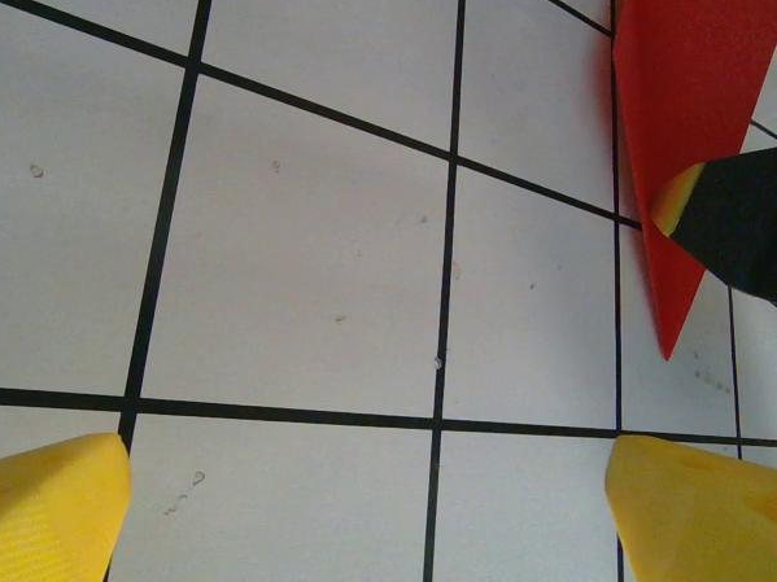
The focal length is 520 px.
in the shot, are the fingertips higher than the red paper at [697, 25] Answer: no
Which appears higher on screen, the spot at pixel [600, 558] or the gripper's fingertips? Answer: the gripper's fingertips
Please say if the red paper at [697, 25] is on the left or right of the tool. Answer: right
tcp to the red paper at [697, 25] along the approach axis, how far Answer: 20.5 centimetres
